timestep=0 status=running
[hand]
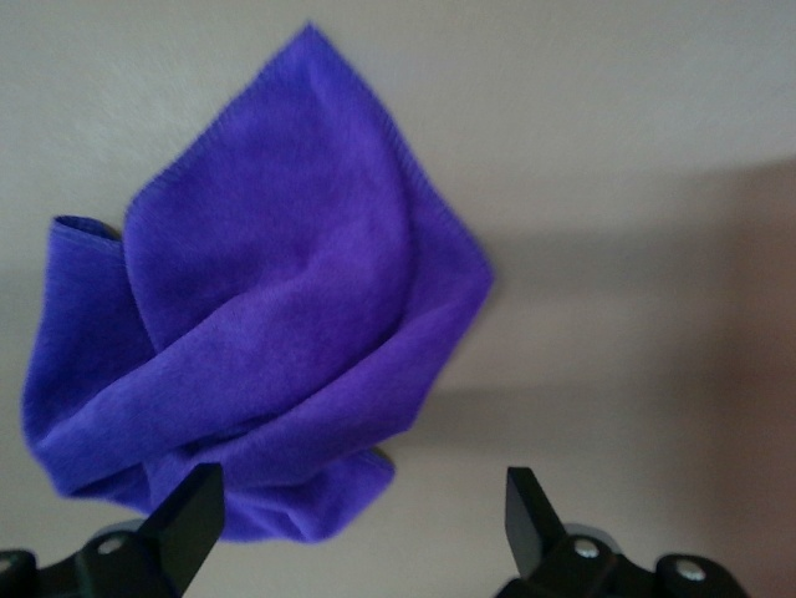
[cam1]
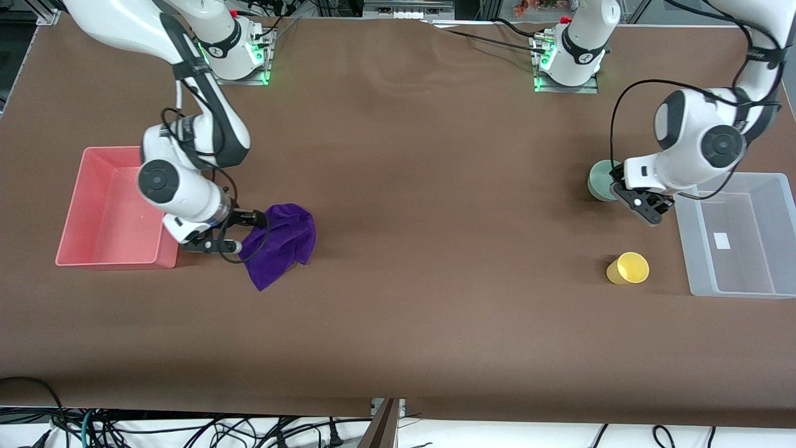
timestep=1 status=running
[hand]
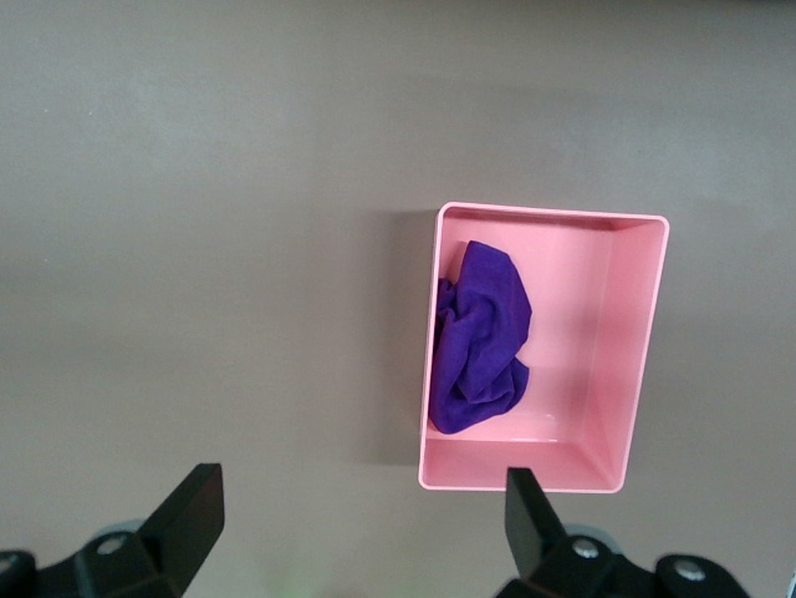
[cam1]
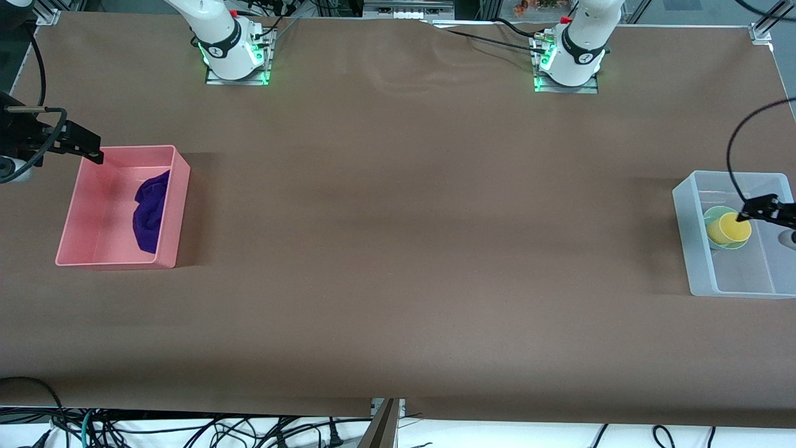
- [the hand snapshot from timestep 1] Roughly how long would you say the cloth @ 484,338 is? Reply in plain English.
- It's about 227mm long.
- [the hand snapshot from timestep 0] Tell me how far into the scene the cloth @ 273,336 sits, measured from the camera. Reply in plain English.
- Close to 199mm.
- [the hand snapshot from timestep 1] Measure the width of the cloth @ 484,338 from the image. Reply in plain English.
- I'd estimate 107mm.
